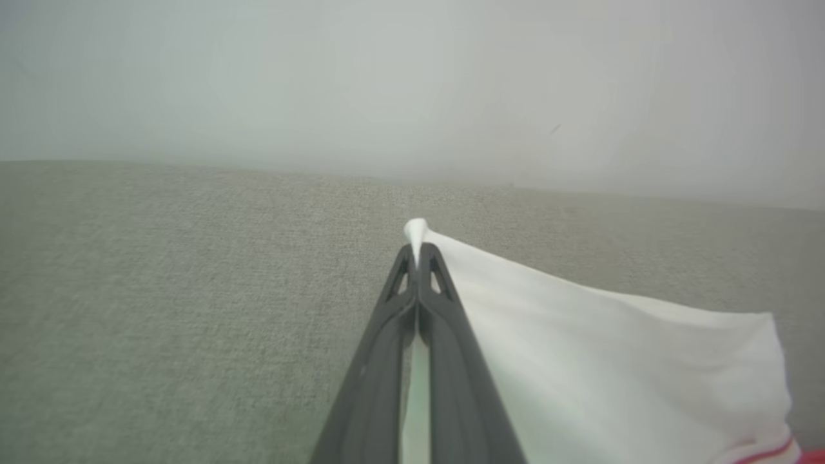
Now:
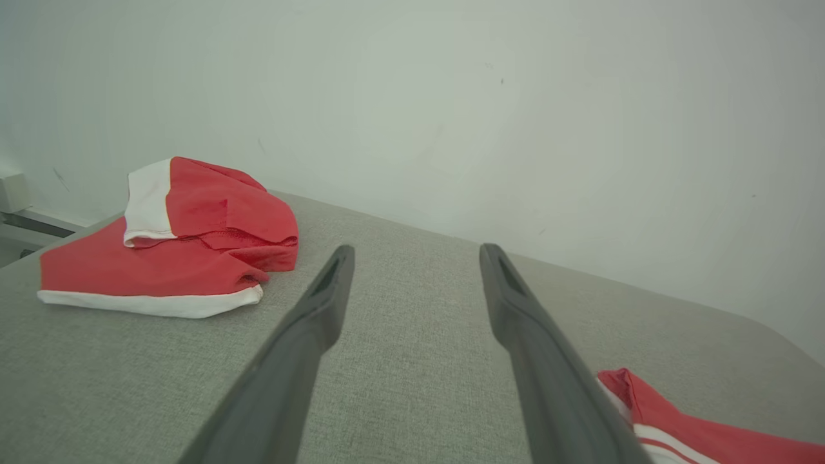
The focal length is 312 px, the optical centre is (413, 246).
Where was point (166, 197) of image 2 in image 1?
out of view
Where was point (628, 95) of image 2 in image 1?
out of view
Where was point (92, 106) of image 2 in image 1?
out of view
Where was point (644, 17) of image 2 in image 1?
out of view
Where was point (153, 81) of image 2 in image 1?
out of view
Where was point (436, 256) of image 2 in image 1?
[340, 282]
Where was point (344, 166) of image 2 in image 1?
[173, 62]
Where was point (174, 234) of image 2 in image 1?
out of view
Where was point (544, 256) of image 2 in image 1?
[566, 162]
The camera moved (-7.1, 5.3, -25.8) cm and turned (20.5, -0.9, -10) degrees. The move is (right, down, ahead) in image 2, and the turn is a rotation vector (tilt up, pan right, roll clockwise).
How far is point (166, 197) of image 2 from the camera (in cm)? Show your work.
Match in image 1: out of view, so can't triangulate
Depth by eye ≈ 29.8 cm
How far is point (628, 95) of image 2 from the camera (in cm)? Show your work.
Match in image 1: out of view, so can't triangulate
Depth by eye ≈ 53.4 cm
